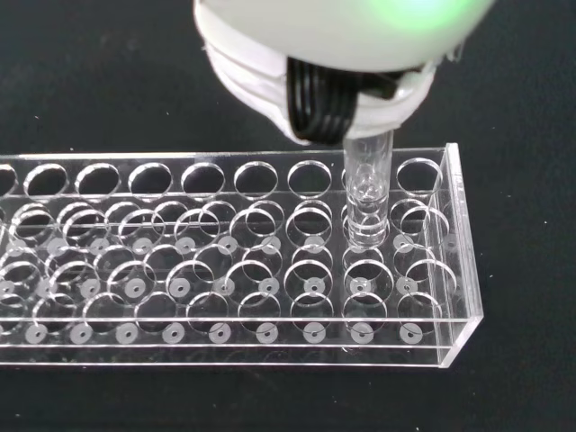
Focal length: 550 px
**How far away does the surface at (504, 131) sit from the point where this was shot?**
Approx. 333 millimeters.

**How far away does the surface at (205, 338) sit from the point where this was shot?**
Approx. 279 millimeters.

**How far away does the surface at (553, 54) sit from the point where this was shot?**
Approx. 361 millimeters.

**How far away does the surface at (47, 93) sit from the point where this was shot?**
Approx. 371 millimeters.

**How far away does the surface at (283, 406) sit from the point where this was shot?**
Approx. 263 millimeters.

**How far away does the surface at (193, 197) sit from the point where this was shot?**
Approx. 309 millimeters.

